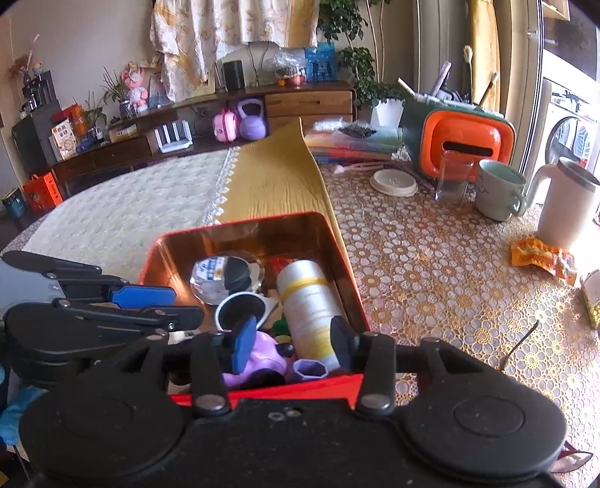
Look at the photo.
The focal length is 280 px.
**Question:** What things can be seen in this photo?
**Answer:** There is a red box of small items, a green mug, a clear glass, a white jug, an orange wrapper, potted plants, a curtain and a wooden cabinet.

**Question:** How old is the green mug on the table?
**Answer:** Can't tell from the photo.

**Question:** Can you measure the red tin box @ (240, 229) to the purple toy @ (263, 360)?
**Answer:** 15.8 cm

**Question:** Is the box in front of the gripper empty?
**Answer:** No, it has items in it.

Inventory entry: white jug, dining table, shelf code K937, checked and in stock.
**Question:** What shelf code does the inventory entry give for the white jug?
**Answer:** The shelf code given for the white jug is K937.

